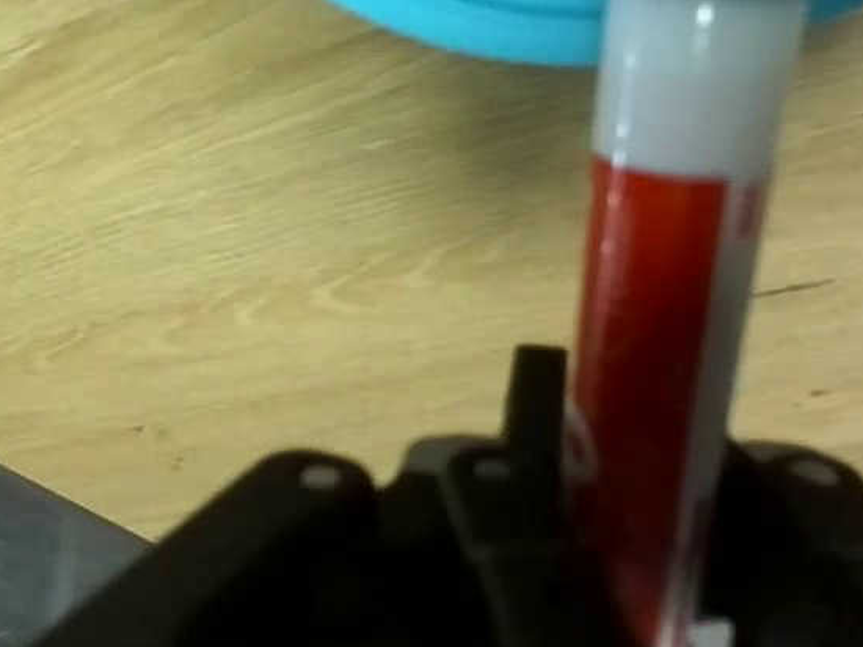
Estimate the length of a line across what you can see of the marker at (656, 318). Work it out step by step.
Physical span ≈ 1.7 cm
Edge pixels: (581, 304), (740, 334)
Span in the image = sqrt((740 - 581)^2 + (334 - 304)^2) = 162 px
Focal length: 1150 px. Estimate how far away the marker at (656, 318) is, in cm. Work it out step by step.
Distance = focal length * physical span / span in the image = 1150 * 1.7 / 162 = 12.1 cm
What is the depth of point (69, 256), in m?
0.309
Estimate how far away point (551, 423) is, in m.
0.140
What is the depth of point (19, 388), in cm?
38.0
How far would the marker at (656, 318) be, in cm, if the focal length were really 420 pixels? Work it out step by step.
Distance = focal length * physical span / span in the image = 420 * 1.7 / 162 = 4.4 cm
